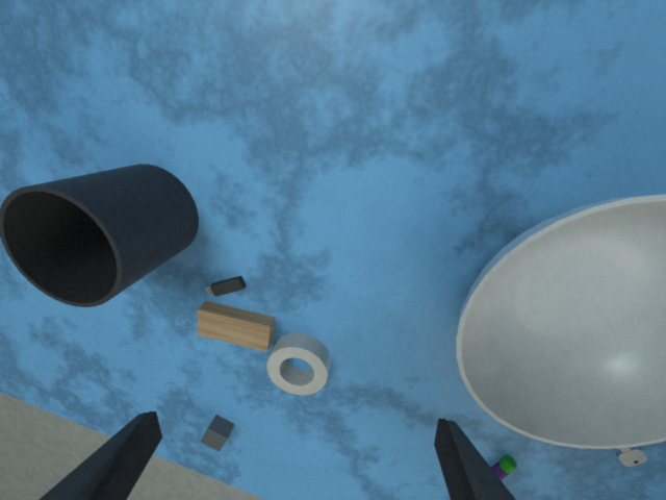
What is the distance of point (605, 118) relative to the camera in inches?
7.48

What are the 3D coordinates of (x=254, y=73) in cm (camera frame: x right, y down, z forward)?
(-5.2, -11.6, 20.8)

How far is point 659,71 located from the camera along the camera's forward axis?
0.583ft

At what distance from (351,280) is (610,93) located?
0.662 feet

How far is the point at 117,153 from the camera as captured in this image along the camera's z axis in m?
0.24

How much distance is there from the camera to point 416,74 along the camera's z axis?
0.641 feet

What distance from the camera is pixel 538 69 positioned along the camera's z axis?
0.608 ft

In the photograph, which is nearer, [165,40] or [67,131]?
[165,40]

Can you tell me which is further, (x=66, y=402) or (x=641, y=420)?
(x=66, y=402)

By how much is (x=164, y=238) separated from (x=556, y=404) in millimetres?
310

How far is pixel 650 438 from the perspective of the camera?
0.21 metres

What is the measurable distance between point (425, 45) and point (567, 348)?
9.61 inches

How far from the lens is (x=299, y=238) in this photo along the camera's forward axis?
25.0 centimetres

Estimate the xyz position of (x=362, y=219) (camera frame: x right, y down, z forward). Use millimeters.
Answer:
(22, -23, 236)

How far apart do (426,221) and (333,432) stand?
0.24 metres

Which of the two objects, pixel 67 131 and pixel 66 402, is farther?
pixel 66 402

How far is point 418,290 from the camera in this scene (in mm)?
253
